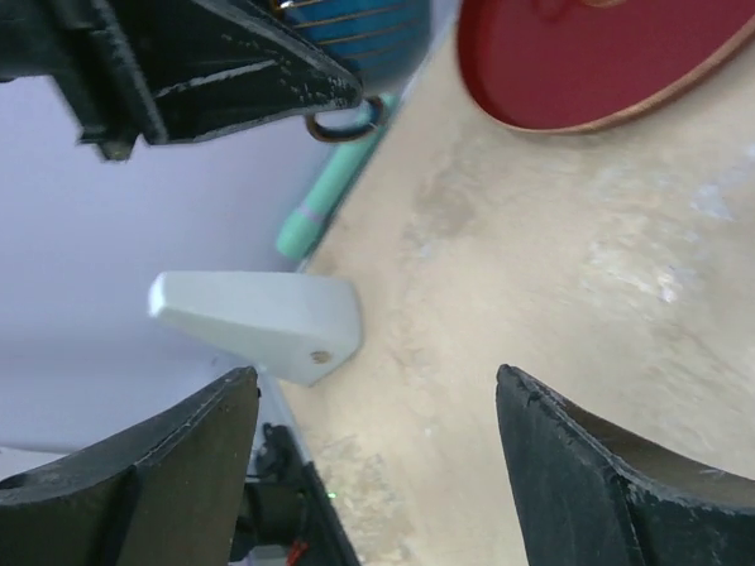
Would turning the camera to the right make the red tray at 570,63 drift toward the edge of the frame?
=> No.
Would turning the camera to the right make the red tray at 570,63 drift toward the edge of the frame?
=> No.
